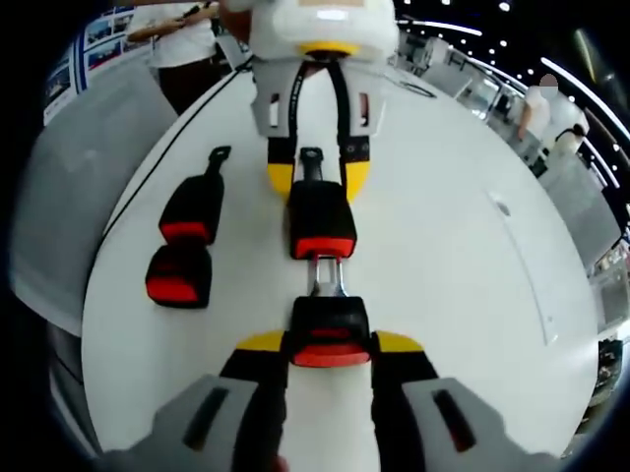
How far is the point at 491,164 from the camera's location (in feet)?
1.22

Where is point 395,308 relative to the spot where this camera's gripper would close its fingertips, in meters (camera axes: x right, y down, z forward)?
(0.056, -0.007, 0.031)

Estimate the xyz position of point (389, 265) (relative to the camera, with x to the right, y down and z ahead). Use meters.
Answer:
(0.060, 0.022, 0.177)

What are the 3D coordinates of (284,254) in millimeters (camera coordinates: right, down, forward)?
(-30, 11, 171)

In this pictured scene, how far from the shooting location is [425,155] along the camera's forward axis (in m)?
0.30

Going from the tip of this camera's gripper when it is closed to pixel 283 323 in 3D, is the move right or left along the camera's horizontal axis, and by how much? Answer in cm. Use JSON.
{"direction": "left", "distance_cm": 3.1}

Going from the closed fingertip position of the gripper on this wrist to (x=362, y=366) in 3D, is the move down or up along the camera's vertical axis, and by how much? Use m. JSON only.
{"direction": "down", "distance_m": 0.029}

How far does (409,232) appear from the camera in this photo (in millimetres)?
202

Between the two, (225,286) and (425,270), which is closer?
(225,286)

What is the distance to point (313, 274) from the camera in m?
0.16

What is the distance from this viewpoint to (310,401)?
11.2 cm

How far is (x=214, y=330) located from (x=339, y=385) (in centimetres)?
9.8

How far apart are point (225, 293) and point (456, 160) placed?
0.43 meters

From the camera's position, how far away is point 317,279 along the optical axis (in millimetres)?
153

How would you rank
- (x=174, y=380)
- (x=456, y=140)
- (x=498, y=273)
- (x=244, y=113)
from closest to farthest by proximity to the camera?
(x=174, y=380) → (x=498, y=273) → (x=244, y=113) → (x=456, y=140)

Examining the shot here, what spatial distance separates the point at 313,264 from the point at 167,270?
0.11 metres

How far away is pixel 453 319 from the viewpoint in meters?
0.15

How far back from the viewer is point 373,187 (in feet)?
0.76

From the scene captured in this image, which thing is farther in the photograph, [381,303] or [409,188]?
[409,188]

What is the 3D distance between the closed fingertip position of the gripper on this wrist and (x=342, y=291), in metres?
0.04

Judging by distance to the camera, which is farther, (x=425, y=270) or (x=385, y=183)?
(x=385, y=183)

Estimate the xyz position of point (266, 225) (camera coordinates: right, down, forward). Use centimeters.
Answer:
(-5.0, -1.4, 18.4)

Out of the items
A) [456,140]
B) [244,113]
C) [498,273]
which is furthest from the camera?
[456,140]

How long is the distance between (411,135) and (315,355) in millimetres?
400

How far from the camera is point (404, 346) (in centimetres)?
8.4

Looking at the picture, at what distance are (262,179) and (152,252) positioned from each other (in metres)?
0.14

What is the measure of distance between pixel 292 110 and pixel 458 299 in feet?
0.72
